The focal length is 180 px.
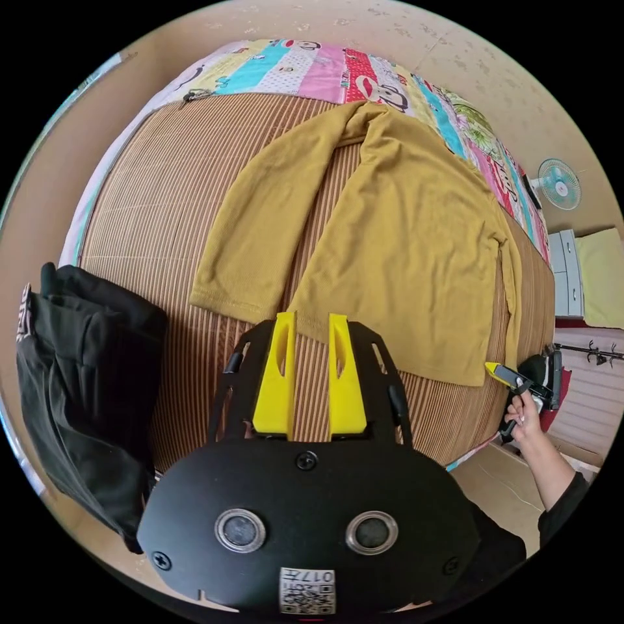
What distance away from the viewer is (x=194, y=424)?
264 millimetres

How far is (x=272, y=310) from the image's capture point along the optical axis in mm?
284

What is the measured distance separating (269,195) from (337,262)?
17.2cm

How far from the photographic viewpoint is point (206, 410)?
0.883 ft

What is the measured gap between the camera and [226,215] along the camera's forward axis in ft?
0.862

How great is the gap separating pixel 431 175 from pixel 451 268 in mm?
244

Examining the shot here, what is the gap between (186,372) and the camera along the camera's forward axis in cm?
26.3

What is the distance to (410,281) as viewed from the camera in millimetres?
333

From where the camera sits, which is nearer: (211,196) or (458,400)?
(211,196)

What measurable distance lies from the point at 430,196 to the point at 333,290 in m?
0.348

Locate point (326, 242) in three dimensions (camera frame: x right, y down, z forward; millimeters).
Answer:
(17, -131, 301)

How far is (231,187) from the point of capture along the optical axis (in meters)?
0.256

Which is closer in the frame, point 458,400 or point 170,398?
point 170,398

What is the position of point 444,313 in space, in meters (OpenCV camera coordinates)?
(0.290, -0.010, 0.354)

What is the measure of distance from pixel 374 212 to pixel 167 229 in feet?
1.296

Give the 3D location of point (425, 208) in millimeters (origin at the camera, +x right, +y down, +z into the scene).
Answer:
(249, -250, 330)

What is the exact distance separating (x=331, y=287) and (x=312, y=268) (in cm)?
4.6

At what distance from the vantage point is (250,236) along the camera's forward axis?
27.3cm

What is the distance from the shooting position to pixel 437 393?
36.2cm

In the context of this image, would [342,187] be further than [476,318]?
No

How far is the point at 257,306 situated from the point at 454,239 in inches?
18.12
